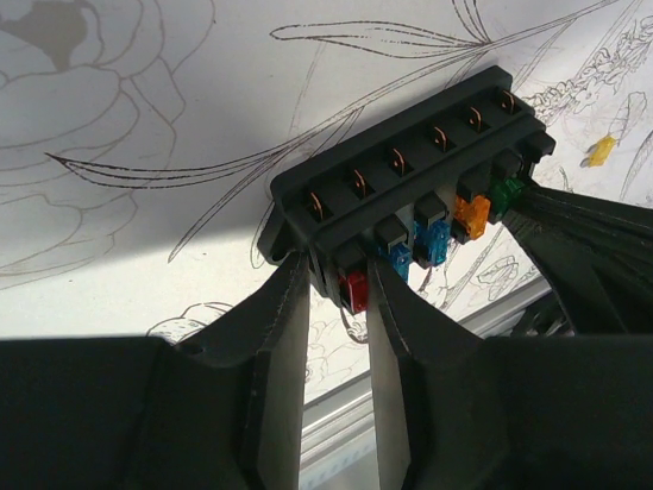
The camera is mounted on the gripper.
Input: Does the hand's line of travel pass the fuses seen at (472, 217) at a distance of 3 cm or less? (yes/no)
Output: No.
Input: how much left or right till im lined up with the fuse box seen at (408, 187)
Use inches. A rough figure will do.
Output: Best guess: 1 in right.
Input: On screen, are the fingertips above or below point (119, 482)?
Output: The fingertips appear above point (119, 482) in the photo.
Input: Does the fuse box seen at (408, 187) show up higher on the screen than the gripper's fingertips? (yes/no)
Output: Yes.
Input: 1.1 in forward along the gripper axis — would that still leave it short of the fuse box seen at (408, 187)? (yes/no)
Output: No.
